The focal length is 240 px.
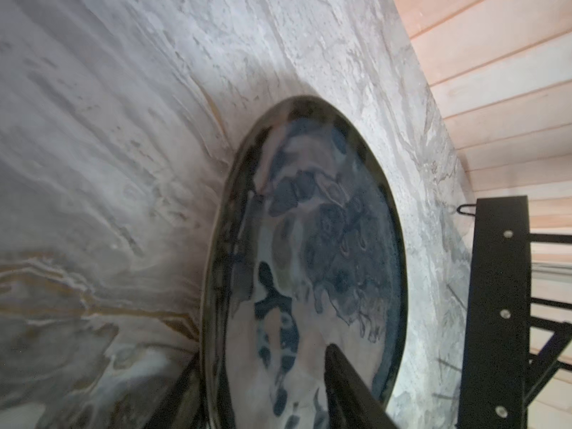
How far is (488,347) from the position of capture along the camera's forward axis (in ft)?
0.960

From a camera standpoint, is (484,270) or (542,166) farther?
(542,166)

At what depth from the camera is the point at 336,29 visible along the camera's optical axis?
16.6 centimetres

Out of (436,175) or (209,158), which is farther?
(436,175)

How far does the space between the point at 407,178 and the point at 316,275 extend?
17.2 cm

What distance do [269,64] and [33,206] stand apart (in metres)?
0.110

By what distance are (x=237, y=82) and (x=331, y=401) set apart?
0.124m

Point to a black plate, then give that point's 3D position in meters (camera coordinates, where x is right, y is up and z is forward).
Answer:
[320, 241], at (0.018, -0.014, 0.128)

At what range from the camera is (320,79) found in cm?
15.2

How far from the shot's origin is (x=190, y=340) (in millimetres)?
91

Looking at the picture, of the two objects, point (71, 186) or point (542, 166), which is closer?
point (71, 186)

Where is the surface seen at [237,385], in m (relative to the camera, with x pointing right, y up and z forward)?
(-0.019, -0.061, 0.089)

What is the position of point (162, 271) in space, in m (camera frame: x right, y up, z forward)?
(-0.045, -0.019, 0.084)

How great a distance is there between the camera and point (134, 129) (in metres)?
0.078

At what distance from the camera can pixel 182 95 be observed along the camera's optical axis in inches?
3.56

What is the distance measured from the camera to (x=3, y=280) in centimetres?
5.6

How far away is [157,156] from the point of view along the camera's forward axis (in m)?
0.083
